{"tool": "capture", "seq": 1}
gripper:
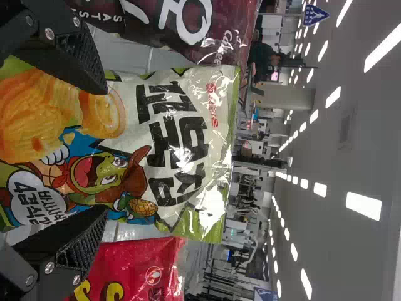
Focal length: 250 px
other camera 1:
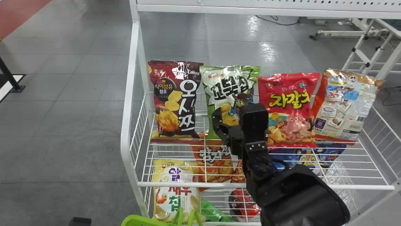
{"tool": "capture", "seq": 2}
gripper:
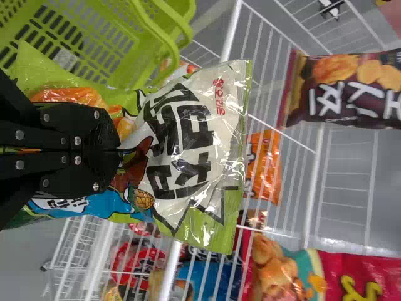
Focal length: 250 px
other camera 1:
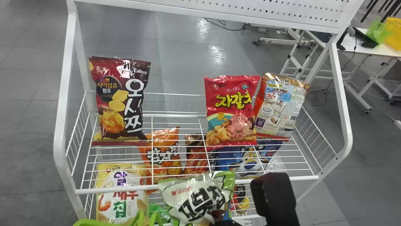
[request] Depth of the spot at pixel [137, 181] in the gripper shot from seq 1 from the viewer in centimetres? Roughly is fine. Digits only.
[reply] 20
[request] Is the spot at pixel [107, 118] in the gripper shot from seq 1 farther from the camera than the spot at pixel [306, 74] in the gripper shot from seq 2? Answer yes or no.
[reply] no
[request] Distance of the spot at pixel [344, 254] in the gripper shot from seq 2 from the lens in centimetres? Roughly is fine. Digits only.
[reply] 33
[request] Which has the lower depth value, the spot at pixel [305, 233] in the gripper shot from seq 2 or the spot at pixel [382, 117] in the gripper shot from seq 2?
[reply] spot at pixel [382, 117] in the gripper shot from seq 2
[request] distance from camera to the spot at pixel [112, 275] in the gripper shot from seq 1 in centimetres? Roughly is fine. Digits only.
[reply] 21
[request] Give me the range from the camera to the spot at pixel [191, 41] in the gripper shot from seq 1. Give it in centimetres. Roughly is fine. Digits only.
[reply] 23
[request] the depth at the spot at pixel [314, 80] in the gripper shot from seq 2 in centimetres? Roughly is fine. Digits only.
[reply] 39
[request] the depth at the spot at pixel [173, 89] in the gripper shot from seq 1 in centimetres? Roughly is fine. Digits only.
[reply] 21
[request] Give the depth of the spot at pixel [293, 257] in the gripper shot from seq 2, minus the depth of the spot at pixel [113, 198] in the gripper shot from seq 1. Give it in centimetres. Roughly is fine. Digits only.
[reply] 13
